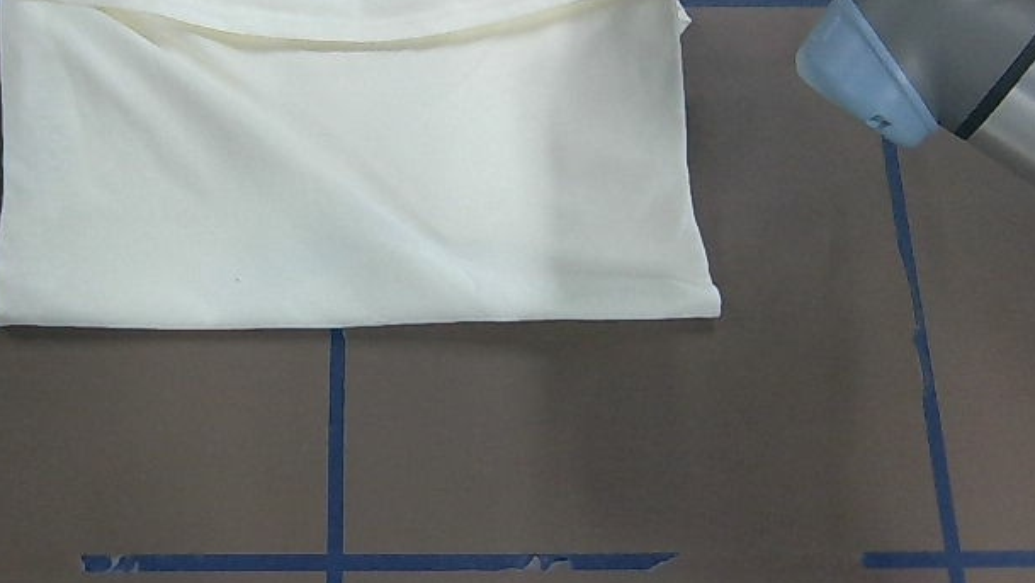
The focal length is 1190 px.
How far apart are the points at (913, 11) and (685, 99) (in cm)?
28.7
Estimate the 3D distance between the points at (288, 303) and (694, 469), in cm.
29.0
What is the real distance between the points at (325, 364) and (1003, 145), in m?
0.433
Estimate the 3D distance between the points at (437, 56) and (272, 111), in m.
0.127
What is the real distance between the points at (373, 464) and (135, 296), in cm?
19.4
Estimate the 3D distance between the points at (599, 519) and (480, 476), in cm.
8.0
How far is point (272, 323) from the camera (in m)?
0.805
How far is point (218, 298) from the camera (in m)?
0.799
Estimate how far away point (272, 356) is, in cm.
80.0
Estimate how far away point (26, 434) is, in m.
0.787
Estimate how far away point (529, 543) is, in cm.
76.1
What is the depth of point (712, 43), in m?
0.890
